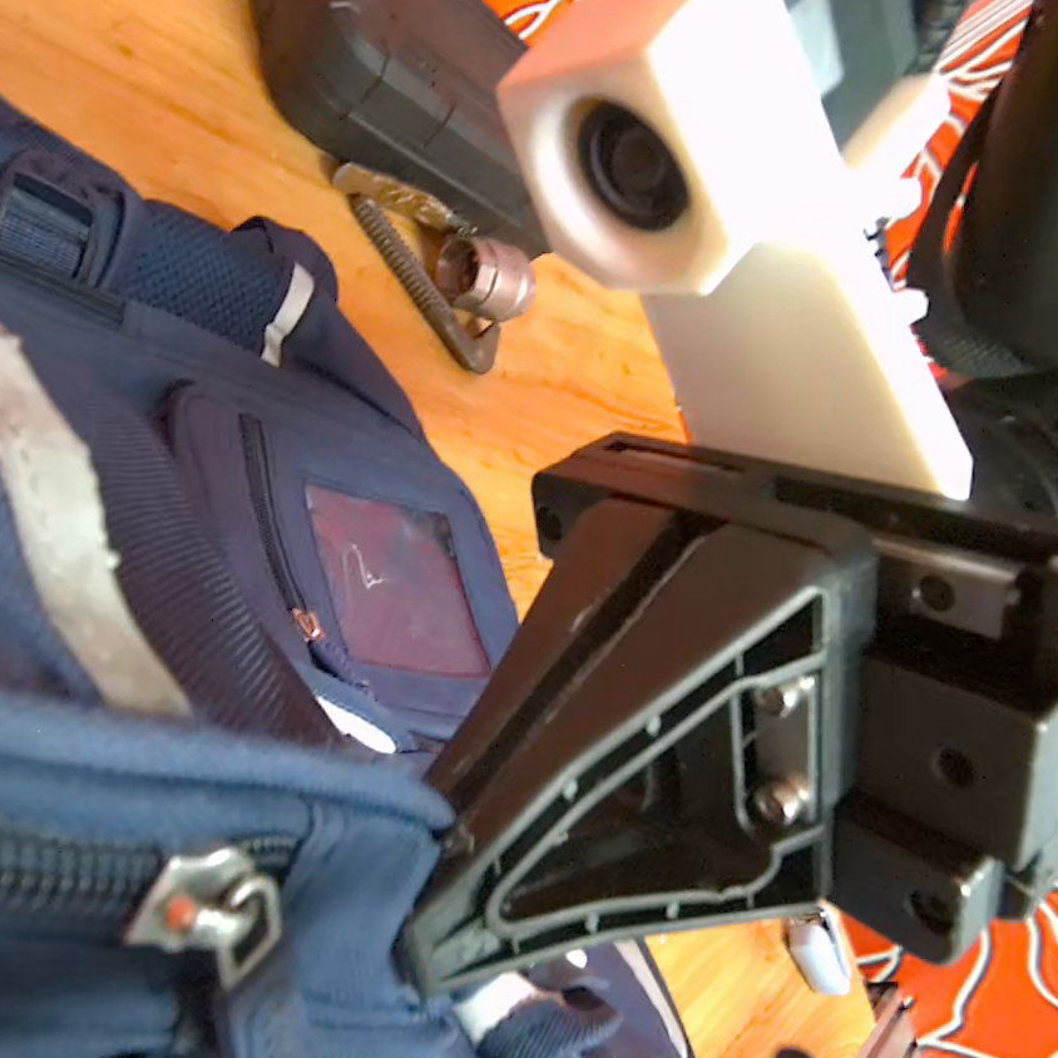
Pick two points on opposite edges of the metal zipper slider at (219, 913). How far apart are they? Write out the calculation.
Actual span ≈ 1.6 cm
Edges: (153, 881), (278, 943)
Apparent span = √((278 − 153)² + (943 − 881)²) = 140 px
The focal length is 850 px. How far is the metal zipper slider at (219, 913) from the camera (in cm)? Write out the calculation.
Distance = focal length × actual span / apparent span = 850 × 1.6 / 140 = 9.7 cm
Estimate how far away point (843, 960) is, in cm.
62.8
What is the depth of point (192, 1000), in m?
0.095
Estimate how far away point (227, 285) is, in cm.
33.6
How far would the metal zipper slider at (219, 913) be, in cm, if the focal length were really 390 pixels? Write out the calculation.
Distance = focal length × actual span / apparent span = 390 × 1.6 / 140 = 4.5 cm
